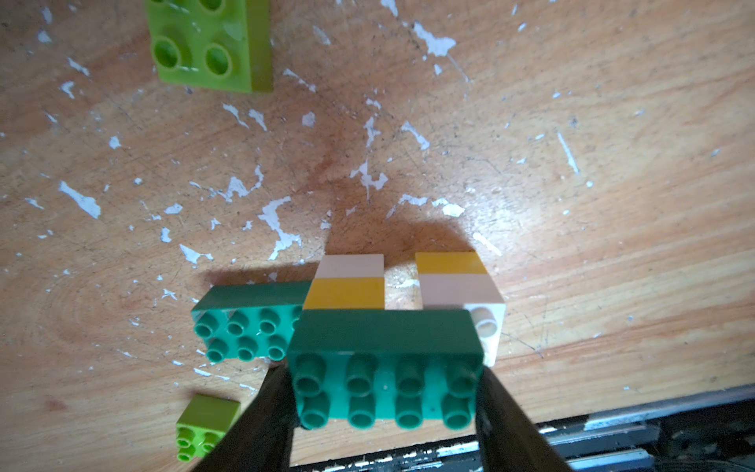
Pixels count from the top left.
**If a portrait-mode effect kept the foreground crisp and blurred the background, which of the small studded lime green brick located at (208, 418) or the long dark green body brick located at (378, 364) would end up blurrier?
1) the long dark green body brick
2) the small studded lime green brick**
2)

**The arm must reach the small studded lime green brick located at (208, 418), starting from the long dark green body brick located at (378, 364); which direction across the image is that, right or left?
1) left
2) right**
1)

**Working right-to-left across the frame, which of the small studded lime green brick located at (208, 418) and the long dark green body brick located at (378, 364) gets handled last, the long dark green body brick located at (378, 364) or the small studded lime green brick located at (208, 418)?
1) the small studded lime green brick
2) the long dark green body brick**
1)

**With depth measured from the camera, does `depth(the long dark green body brick located at (378, 364)) > depth(the small studded lime green brick located at (208, 418))` hold?
1) yes
2) no**
2)

